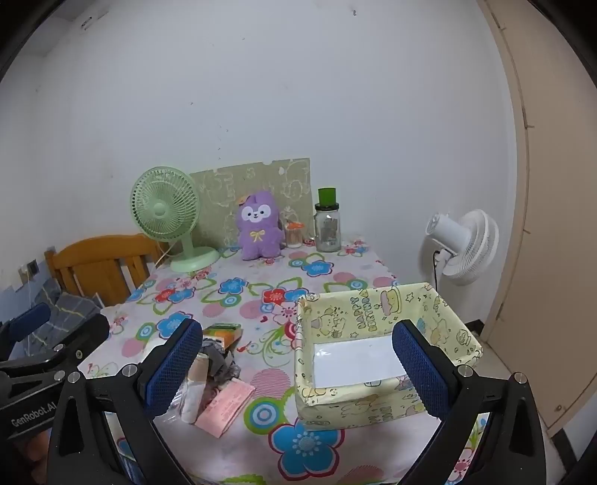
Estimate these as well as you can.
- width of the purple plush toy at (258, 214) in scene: 125 millimeters
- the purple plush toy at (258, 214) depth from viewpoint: 687 millimeters
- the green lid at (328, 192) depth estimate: 629 millimeters
